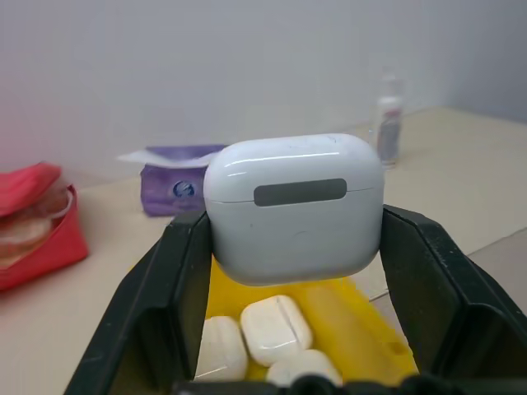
The white case @ <293, 203> is roughly 4.7 centimeters across.
The distance from the camera to the white case @ <293, 203> comes out to 8.4 centimeters.
